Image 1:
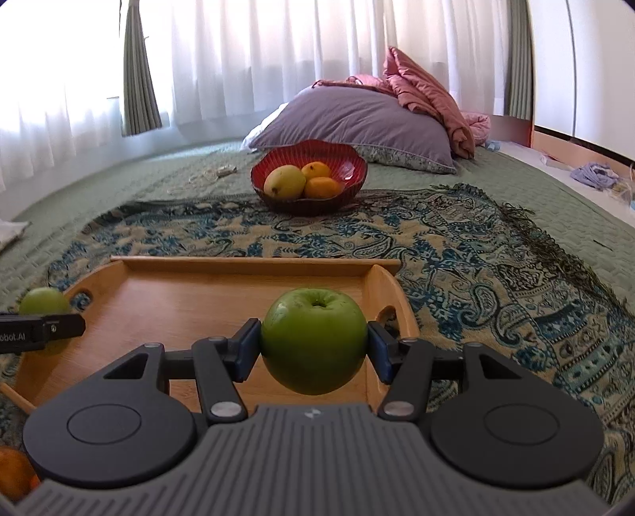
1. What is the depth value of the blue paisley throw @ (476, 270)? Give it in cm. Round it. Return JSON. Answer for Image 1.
{"result_cm": 31}
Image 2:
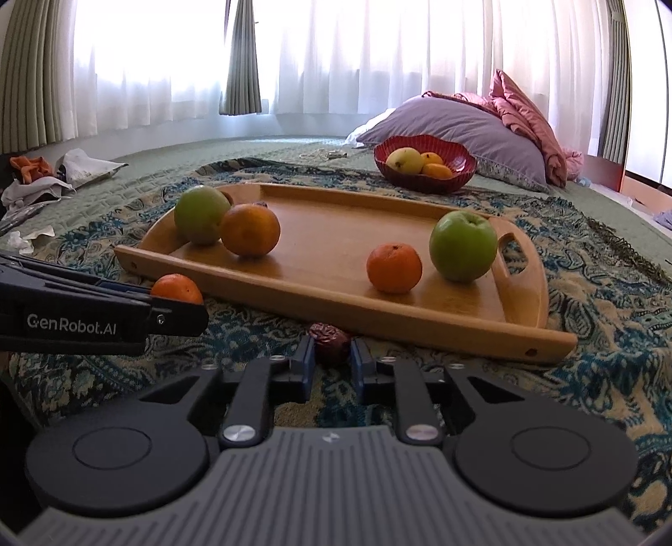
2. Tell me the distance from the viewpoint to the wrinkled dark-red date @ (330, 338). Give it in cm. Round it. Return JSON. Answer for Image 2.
{"result_cm": 15}
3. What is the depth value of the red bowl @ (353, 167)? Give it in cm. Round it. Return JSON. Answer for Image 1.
{"result_cm": 54}
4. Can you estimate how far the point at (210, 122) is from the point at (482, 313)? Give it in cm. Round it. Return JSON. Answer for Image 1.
{"result_cm": 173}
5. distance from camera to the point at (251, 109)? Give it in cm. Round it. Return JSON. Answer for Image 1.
{"result_cm": 150}
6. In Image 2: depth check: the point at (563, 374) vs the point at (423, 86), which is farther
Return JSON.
{"result": "point at (423, 86)"}
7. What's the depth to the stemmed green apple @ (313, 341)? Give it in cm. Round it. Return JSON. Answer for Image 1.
{"result_cm": 11}
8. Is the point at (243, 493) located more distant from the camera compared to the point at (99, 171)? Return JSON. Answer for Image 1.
{"result": false}
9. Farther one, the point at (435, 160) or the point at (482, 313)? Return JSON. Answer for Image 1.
{"result": "point at (435, 160)"}
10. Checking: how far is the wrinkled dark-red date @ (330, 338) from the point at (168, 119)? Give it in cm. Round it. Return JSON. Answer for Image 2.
{"result_cm": 156}
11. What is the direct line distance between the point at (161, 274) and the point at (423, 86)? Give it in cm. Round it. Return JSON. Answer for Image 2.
{"result_cm": 167}
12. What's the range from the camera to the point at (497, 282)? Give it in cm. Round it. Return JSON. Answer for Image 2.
{"result_cm": 25}
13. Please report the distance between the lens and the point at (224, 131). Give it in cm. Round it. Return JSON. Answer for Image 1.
{"result_cm": 158}
